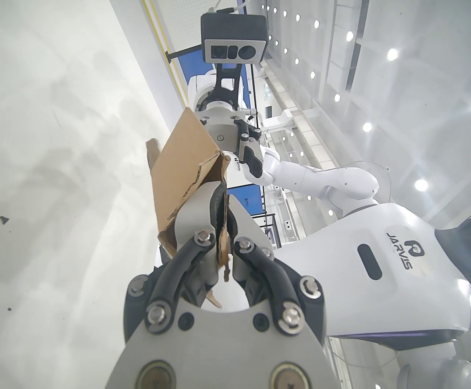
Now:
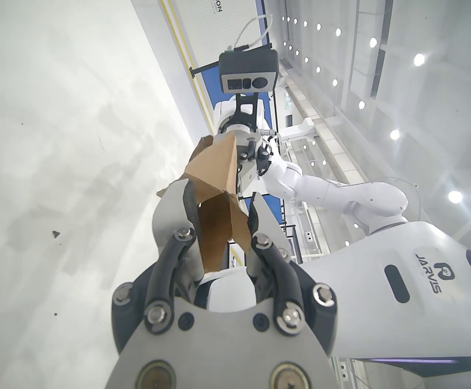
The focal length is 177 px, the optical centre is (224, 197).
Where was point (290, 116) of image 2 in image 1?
[270, 107]
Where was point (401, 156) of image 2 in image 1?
[372, 147]
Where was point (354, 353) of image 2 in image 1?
[332, 331]
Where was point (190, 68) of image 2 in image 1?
[166, 52]
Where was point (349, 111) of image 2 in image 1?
[325, 104]
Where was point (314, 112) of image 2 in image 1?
[292, 104]
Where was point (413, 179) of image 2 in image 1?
[383, 169]
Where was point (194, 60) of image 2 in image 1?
[170, 44]
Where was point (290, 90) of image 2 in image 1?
[269, 81]
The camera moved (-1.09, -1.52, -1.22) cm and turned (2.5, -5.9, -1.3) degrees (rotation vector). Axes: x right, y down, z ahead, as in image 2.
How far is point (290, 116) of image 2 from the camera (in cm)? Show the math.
Same point in image 1: (270, 107)
Lens distortion: small
Corrected for the turn = (270, 107) rotated by (-2.5, 5.9, 1.3) degrees = (291, 115)
Shift in x = 291 - 290 = 1 px, too small to triangulate
Estimated depth: about 621.9 cm
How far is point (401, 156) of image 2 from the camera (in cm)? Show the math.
Same point in image 1: (372, 147)
Lens distortion: too large to triangulate
Estimated depth: about 357.4 cm
